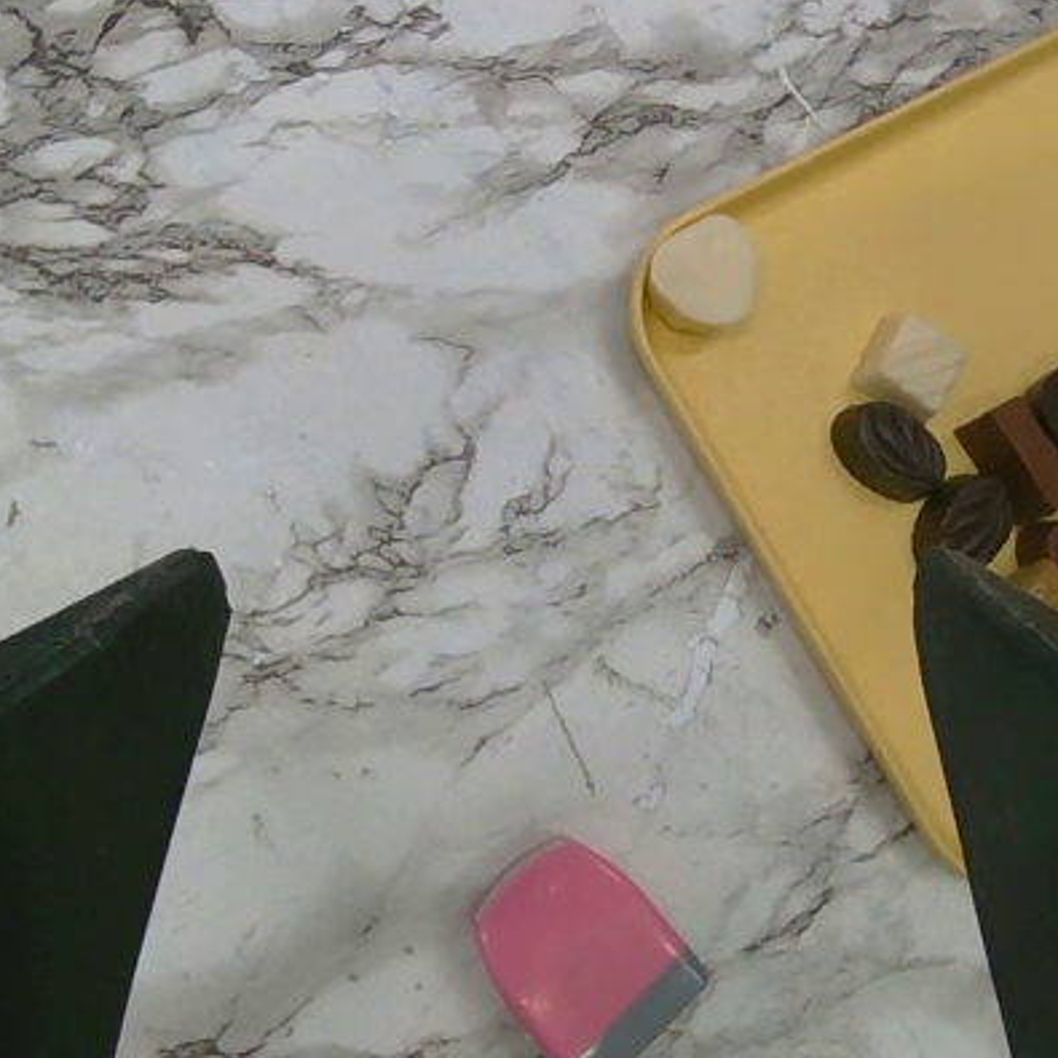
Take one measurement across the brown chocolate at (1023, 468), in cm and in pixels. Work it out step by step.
Actual span ~ 3.4 cm
Edges: (986, 412), (1051, 511)
Span in pixels = sqrt((1051 - 986)**2 + (511 - 412)**2) = 118 px
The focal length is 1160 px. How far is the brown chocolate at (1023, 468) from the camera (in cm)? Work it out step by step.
Distance from the camera = focal length * actual span / span in pixels = 1160 * 3.4 / 118 = 33.4 cm
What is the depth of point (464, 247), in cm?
34.1
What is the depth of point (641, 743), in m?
0.321
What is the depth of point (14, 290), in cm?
31.0
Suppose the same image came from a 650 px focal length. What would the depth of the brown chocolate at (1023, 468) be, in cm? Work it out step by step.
Distance from the camera = focal length * actual span / span in pixels = 650 * 3.4 / 118 = 18.7 cm
